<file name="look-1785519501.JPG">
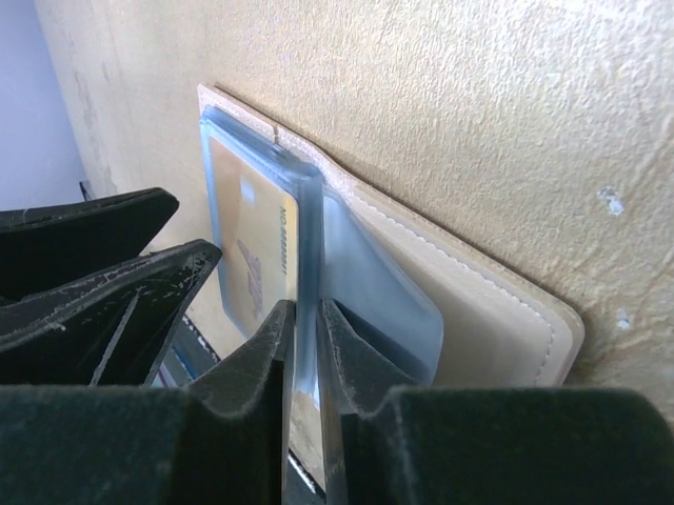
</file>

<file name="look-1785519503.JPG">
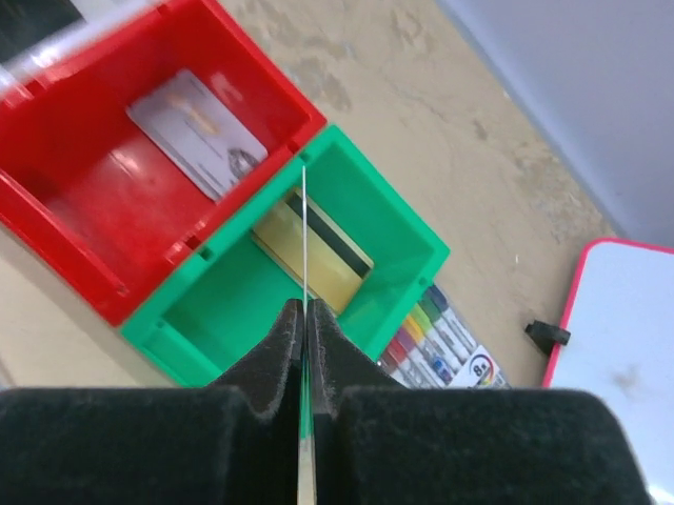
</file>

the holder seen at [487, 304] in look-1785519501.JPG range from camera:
9.4 centimeters.
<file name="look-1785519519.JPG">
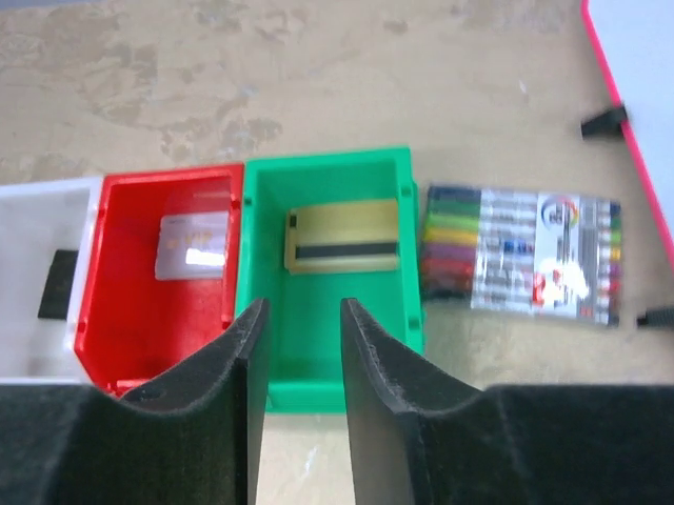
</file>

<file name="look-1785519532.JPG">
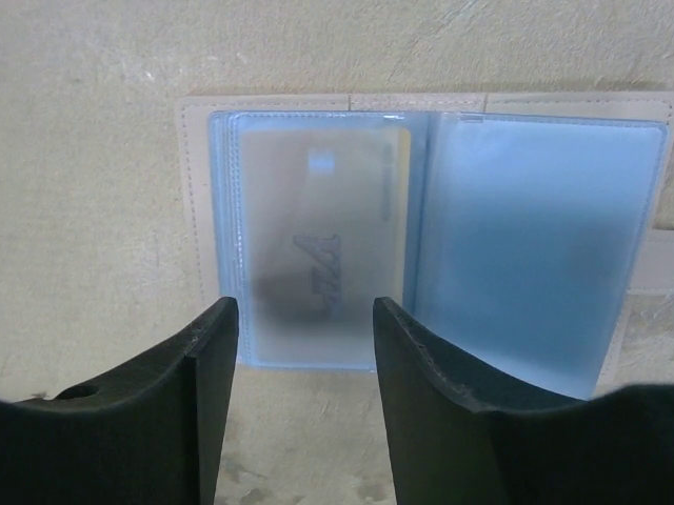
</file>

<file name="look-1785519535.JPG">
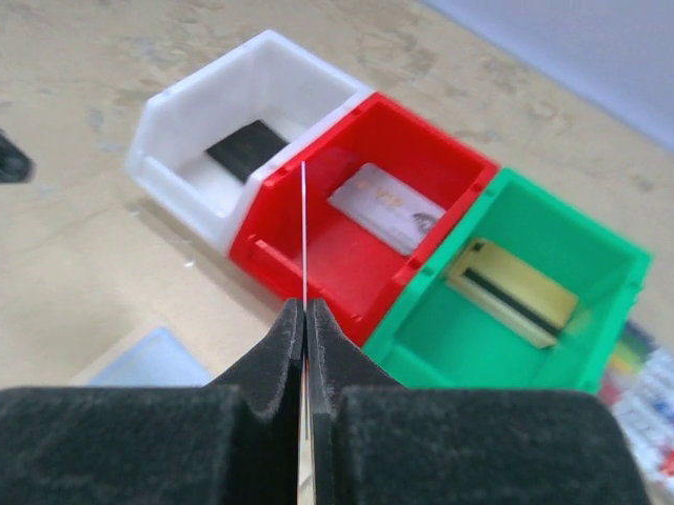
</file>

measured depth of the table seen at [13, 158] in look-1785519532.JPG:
16.3 centimeters.
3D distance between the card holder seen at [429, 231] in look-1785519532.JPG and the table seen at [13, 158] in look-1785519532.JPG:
15.5 centimeters.
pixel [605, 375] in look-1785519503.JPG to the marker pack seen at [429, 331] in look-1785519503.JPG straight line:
15.4 centimeters.
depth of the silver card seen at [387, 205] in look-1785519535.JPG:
40.6 centimeters.
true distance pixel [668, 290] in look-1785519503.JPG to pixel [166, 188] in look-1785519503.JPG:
43.4 centimeters.
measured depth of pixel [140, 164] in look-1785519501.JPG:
32.8 centimeters.
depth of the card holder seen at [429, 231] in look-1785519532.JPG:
16.1 centimeters.
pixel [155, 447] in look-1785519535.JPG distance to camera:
3.1 centimeters.
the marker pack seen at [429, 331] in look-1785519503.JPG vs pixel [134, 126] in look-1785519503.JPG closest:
Pixel [134, 126] in look-1785519503.JPG.
